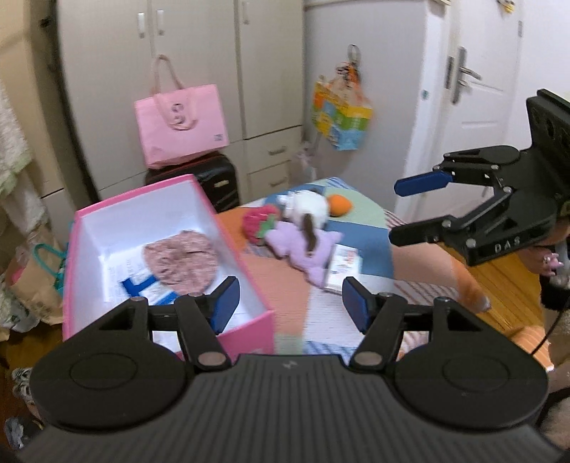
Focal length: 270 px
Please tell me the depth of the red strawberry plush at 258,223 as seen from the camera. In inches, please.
16.4 inches.
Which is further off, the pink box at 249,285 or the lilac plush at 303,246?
The lilac plush.
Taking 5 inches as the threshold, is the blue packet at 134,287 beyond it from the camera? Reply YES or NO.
YES.
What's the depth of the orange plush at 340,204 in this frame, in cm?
48.4 centimetres.
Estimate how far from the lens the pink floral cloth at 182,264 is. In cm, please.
33.6 centimetres.
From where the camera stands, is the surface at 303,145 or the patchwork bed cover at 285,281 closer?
The patchwork bed cover at 285,281.
